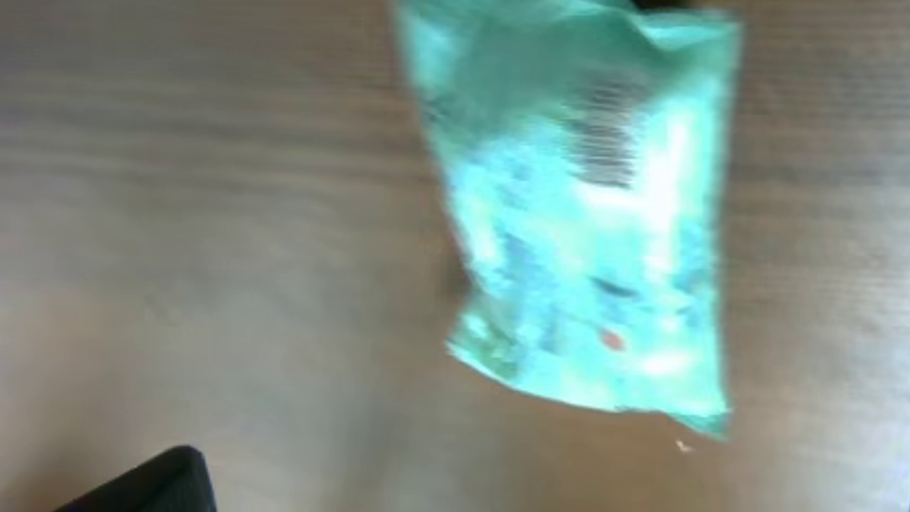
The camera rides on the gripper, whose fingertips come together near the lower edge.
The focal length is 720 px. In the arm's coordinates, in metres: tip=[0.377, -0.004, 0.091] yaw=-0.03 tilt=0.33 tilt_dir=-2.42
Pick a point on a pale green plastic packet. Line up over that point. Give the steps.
Pale green plastic packet: pixel (573, 87)
Spot straight below the gripper: (635, 207)
Gap right in the image ≈ -0.015 m
Gap up in the image ≈ 0.024 m
Image right, in the arm's axes = (cos(yaw), sin(yaw)) = (cos(-0.03), sin(-0.03)) = (1.000, -0.030)
Image up, in the arm's axes = (-sin(yaw), cos(yaw)) = (0.030, 1.000)
Move = gap right · image right + gap up · image up = -0.015 · (1.000, -0.030) + 0.024 · (0.030, 1.000) = (-0.014, 0.024) m
Goal = tip + move = (0.377, -0.004) + (-0.014, 0.024) = (0.363, 0.020) m
Length of the move = √((-0.014)² + 0.024²) = 0.028 m
Already lined up (within 0.02 m)? 0.028 ≥ 0.02, so no
